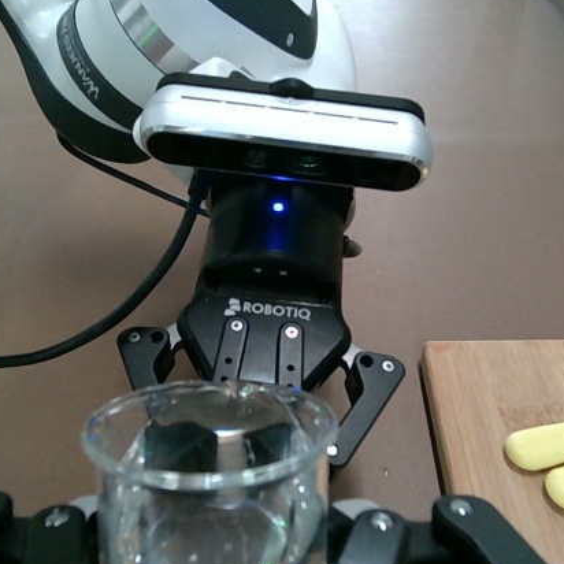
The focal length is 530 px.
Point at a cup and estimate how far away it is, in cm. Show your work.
Location: (214, 489)
Opposite edges: (99, 493), (326, 493)
Size in pixels = 326 - 99 = 227 px
Real size ≈ 5.0 cm
Distance = focal length × real size / size in pixels = 530 × 5.0 / 227 = 11.7 cm
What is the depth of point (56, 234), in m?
0.49
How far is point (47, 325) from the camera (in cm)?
40.3
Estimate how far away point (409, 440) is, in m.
0.31
